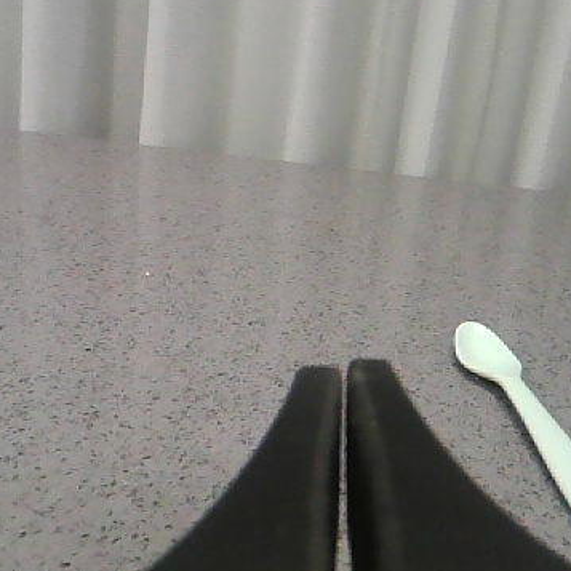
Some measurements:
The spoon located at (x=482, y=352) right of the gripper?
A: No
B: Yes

B

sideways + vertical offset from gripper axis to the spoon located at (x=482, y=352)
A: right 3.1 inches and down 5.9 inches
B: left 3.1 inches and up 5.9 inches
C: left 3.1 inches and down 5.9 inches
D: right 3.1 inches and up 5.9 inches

A

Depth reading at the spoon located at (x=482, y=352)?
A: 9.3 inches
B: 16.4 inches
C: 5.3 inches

B

